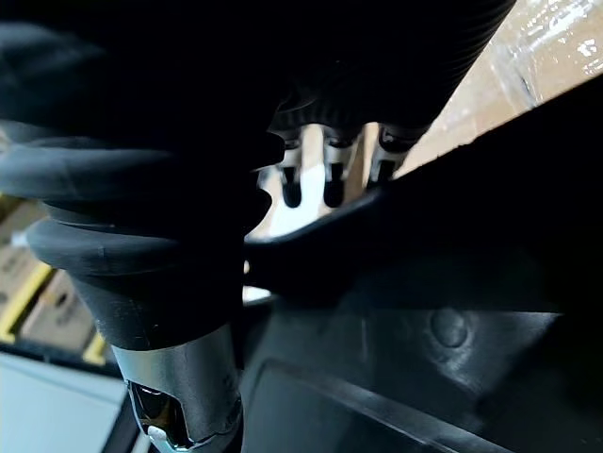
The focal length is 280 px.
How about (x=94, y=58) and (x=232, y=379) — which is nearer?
(x=94, y=58)

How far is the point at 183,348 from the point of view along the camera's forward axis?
63mm

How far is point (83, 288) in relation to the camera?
0.181ft

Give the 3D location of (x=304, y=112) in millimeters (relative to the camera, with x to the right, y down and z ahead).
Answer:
(3, -37, 84)

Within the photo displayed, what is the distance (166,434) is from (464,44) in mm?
118

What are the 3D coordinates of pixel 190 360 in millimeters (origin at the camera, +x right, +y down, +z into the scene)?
(-24, 28, 65)

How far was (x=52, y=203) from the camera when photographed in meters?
0.050

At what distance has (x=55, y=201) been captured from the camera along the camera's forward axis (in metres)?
0.050

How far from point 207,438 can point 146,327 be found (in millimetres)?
40

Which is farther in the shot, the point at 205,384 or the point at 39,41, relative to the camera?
the point at 205,384

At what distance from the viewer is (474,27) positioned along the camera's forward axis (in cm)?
6.1

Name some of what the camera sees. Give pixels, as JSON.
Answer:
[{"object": "housing", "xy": [423, 377]}]

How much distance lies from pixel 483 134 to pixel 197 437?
152mm

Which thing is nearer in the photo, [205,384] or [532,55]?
[205,384]

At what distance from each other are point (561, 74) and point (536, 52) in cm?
1.6

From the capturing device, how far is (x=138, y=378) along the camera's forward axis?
0.065m

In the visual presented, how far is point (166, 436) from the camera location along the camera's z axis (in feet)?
0.237

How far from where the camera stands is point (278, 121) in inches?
3.58
